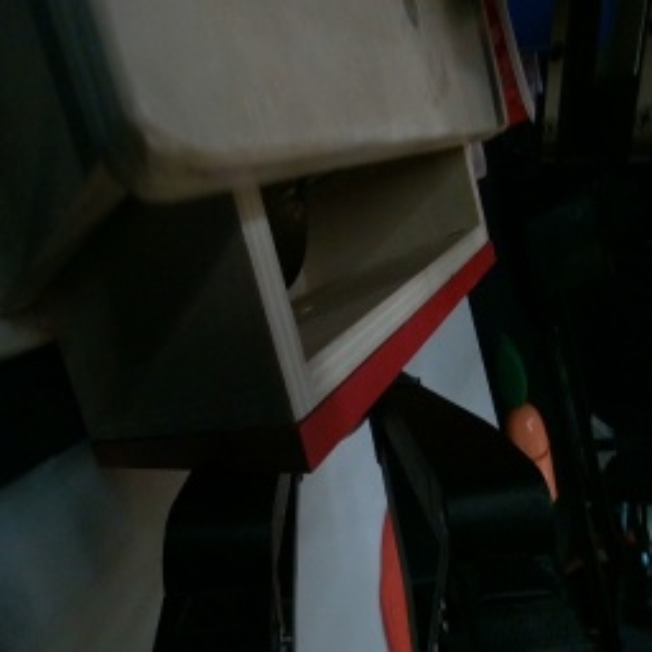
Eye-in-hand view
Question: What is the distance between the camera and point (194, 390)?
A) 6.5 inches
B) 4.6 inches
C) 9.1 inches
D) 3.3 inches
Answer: D) 3.3 inches

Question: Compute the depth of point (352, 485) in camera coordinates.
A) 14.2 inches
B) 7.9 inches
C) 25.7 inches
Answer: B) 7.9 inches

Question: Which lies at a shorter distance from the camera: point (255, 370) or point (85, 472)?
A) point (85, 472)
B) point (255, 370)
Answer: B) point (255, 370)

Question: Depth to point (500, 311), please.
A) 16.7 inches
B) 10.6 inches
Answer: A) 16.7 inches

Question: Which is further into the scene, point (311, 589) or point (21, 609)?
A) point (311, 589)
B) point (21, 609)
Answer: A) point (311, 589)

